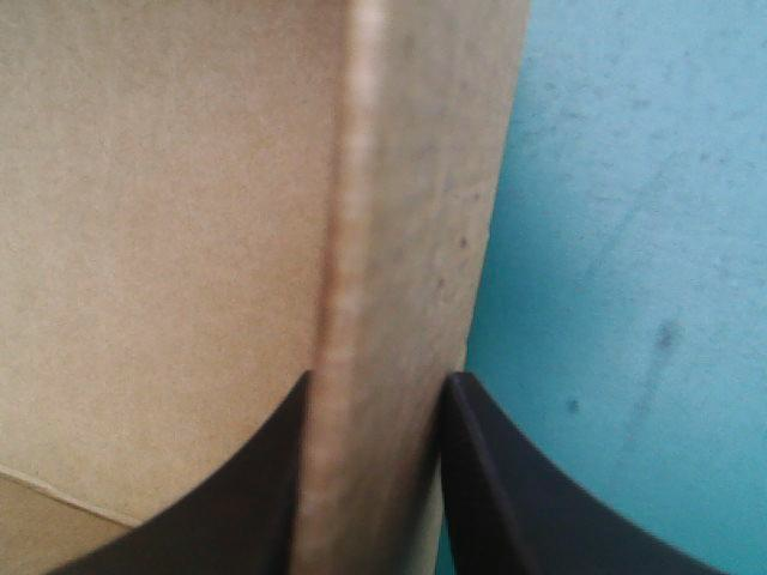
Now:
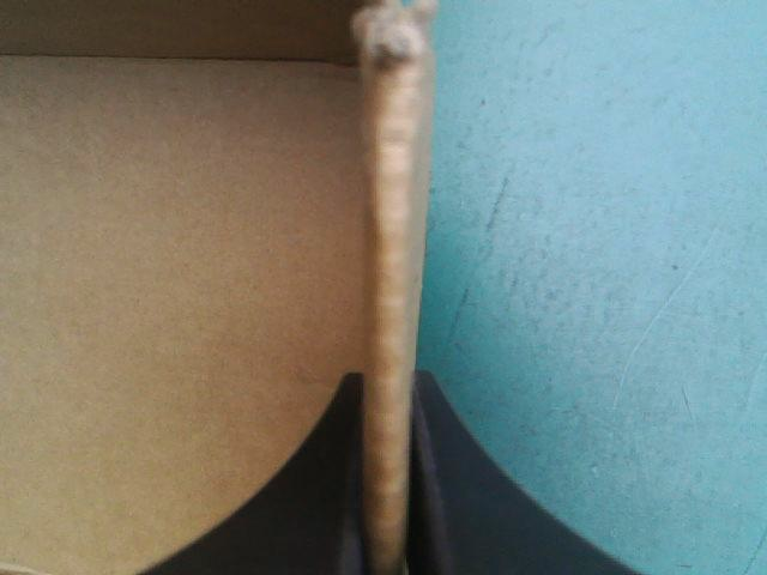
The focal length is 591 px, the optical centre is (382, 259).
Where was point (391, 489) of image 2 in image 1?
moved
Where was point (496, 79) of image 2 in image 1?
out of view
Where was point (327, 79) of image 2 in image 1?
out of view
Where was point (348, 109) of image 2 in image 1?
out of view
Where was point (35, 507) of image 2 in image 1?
out of view
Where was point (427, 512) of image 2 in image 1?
on the gripper
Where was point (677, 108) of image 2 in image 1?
out of view
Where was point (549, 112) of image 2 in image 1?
out of view
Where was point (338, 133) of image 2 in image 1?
out of view
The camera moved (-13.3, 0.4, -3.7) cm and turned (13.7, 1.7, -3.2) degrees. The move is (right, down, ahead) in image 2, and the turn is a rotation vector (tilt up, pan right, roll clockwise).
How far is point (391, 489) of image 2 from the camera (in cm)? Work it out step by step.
Match in image 1: it moved, so can't triangulate
Depth by eye ~ 8.7 cm
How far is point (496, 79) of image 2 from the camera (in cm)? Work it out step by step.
Match in image 1: out of view, so can't triangulate
Depth by eye ~ 27.8 cm
